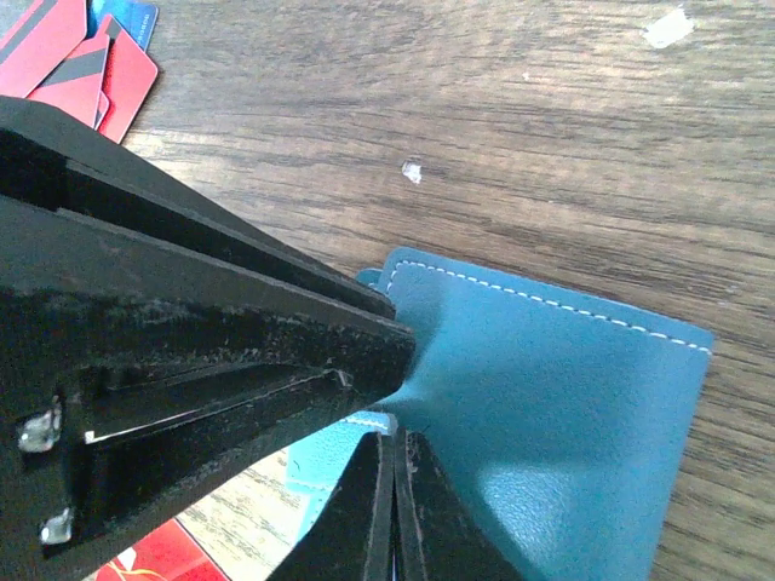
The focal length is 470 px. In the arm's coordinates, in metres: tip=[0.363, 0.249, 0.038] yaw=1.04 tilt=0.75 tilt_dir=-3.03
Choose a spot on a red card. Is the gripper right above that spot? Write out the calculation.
Red card: pixel (46, 33)
Spot straight below the gripper: (440, 442)
Error right in the picture ≈ -0.206 m
Error up in the picture ≈ 0.178 m
Picture right, in the arm's axes = (cos(yaw), sin(yaw)) = (cos(1.04), sin(1.04)) = (0.506, 0.862)
Picture up, in the arm's axes = (-sin(yaw), cos(yaw)) = (-0.862, 0.506)
Move = error right * picture right + error up * picture up = -0.206 * (0.506, 0.862) + 0.178 * (-0.862, 0.506) = (-0.258, -0.088) m
New position = tip + move = (0.363, 0.249) + (-0.258, -0.088) = (0.105, 0.161) m
Distance to move = sqrt((-0.258)^2 + (-0.088)^2) = 0.273 m
Lined up (within 0.02 m)? 0.273 >= 0.02, so no
